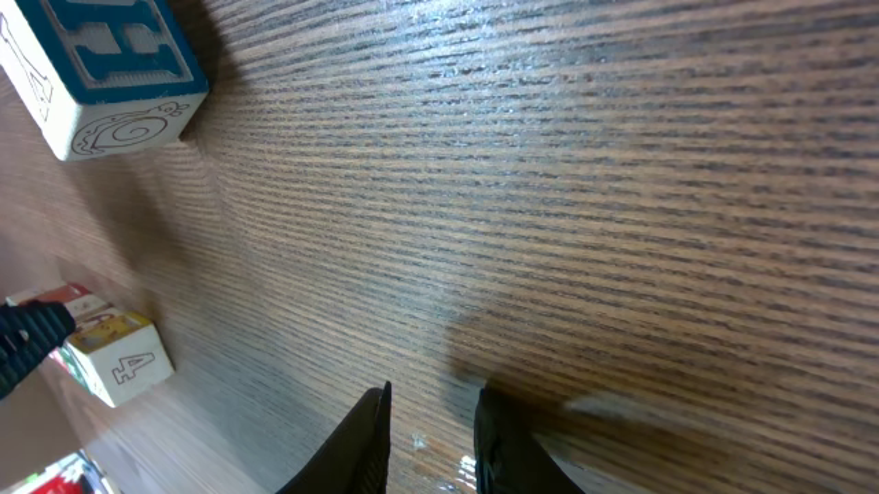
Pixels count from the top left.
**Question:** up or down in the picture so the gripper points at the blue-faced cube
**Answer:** up

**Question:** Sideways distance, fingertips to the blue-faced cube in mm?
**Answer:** left by 71

